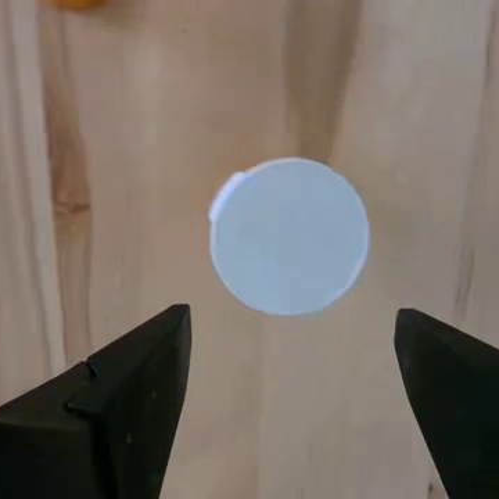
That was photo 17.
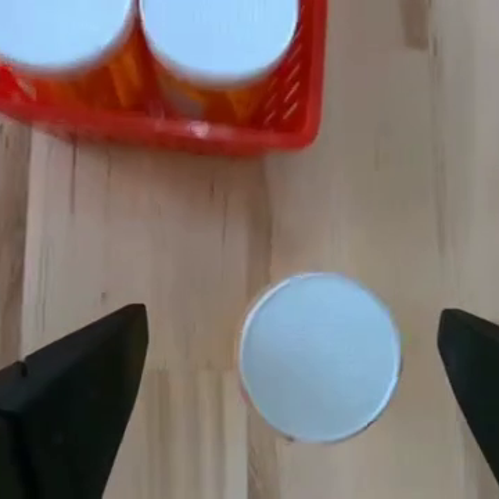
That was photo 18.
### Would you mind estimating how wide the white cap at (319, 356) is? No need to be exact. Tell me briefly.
2 inches, roughly.

